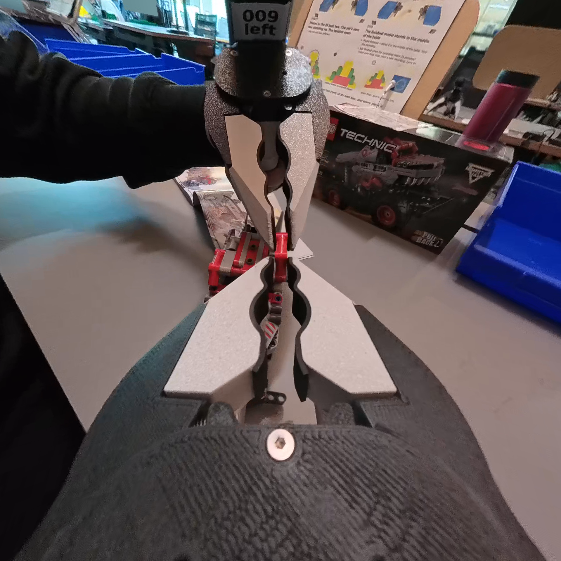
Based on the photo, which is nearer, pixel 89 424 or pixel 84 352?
pixel 89 424

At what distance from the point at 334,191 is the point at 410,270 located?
0.632 ft

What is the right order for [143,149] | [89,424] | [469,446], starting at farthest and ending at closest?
1. [143,149]
2. [89,424]
3. [469,446]

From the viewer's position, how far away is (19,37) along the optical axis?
219 millimetres

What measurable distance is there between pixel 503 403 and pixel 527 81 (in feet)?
1.641

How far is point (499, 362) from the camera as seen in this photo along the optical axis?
0.247 meters

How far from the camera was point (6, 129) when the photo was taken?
227mm

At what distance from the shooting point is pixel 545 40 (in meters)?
1.005

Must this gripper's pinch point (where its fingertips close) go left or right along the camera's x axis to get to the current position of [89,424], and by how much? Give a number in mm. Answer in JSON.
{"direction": "left", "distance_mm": 137}

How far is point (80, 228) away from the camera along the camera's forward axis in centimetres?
31.4

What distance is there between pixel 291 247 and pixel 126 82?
9.82 inches

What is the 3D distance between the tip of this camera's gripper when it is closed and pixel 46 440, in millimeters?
267

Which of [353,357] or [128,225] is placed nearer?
[353,357]

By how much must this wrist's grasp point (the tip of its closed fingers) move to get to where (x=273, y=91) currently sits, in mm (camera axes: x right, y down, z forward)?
(-5, -124, 20)

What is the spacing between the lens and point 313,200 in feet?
1.488

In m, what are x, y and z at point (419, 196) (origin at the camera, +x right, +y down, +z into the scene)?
(0.205, -0.124, 0.347)

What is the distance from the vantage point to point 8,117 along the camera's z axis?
8.81 inches

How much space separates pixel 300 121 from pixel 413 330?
0.777ft

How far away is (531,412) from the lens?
0.703 ft

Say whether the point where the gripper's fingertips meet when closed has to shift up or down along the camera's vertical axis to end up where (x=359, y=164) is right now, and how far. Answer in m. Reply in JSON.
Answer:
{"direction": "up", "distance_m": 0.170}

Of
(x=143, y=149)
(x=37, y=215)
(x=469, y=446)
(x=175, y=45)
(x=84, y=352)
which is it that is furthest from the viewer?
(x=175, y=45)

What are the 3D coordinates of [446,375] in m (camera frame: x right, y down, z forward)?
(0.162, 0.092, 0.230)

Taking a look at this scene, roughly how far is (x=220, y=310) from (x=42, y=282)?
10.88 inches

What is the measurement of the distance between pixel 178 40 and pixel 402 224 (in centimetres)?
396.6

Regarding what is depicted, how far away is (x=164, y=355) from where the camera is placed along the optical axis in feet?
0.239

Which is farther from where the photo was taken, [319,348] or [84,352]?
[84,352]

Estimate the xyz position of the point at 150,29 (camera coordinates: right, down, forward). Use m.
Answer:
(-1.430, -2.749, 2.579)
